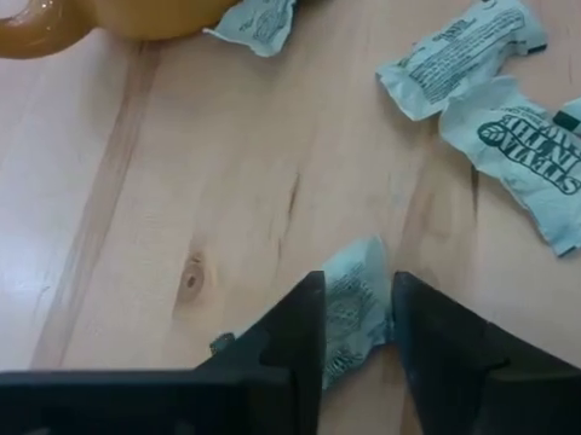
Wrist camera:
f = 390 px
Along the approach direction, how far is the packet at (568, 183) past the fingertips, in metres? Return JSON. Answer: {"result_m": 0.008}
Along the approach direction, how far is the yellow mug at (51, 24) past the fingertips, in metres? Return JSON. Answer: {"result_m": 0.055}
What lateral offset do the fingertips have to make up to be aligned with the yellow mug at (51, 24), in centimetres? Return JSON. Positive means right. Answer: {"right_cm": -10.7}
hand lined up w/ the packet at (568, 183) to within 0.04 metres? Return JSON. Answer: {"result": false}
